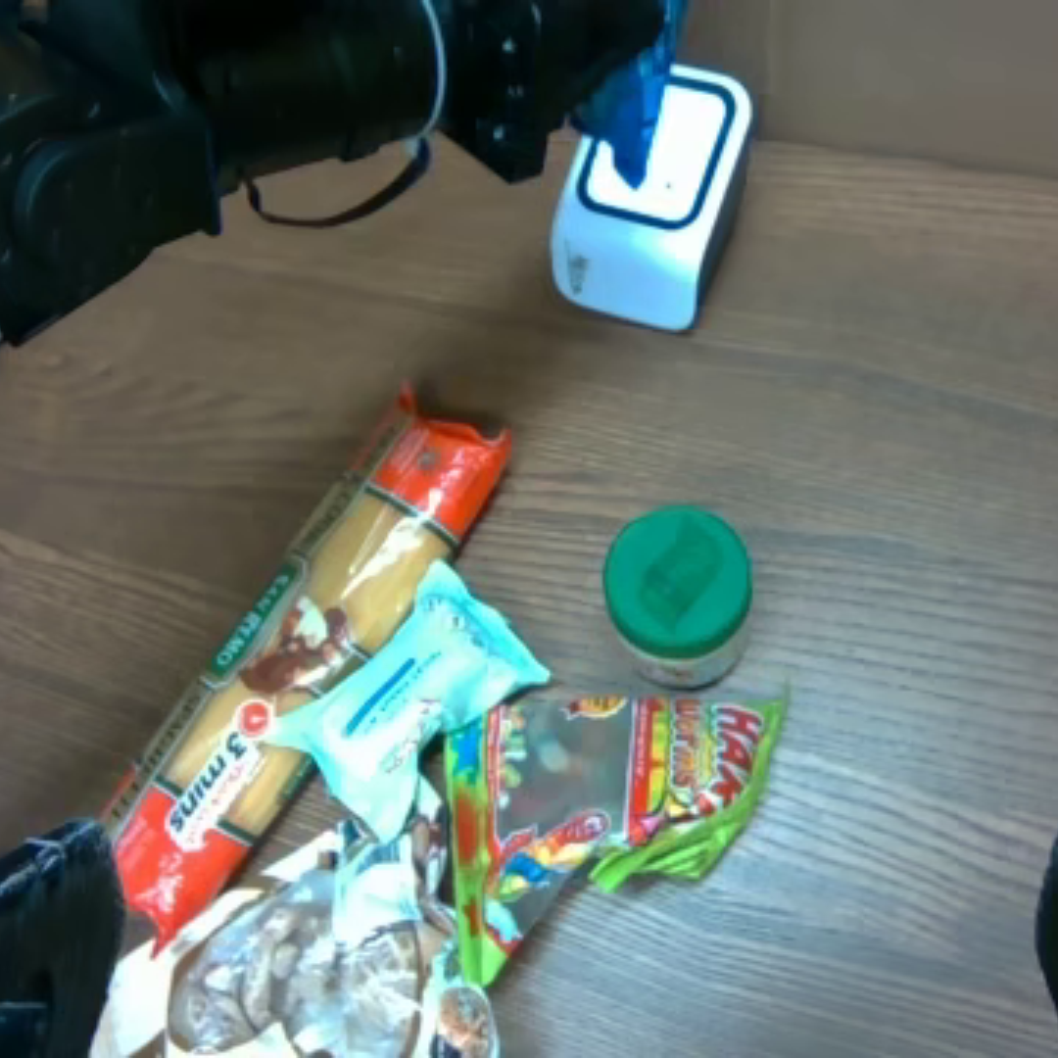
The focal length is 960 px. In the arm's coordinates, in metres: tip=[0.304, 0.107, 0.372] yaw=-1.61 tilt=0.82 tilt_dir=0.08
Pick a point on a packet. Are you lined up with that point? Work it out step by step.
Packet: at (612, 780)
Spot straight below the gripper: (677, 904)
Gap right in the picture ≈ -0.025 m
Gap up in the picture ≈ 0.050 m
Picture right, in the arm's axes = (cos(yaw), sin(yaw)) = (cos(-1.61), sin(-1.61)) = (-0.039, -0.999)
Picture up, in the arm's axes = (-sin(yaw), cos(yaw)) = (0.999, -0.039)
Move = gap right × picture right + gap up × picture up = -0.025 × (-0.039, -0.999) + 0.050 × (0.999, -0.039) = (0.051, 0.023) m
New position = tip + move = (0.304, 0.107) + (0.051, 0.023) = (0.355, 0.130) m
Length of the move = √(0.051² + 0.023²) = 0.056 m
Lined up (within 0.02 m)? 0.056 ≥ 0.02, so no
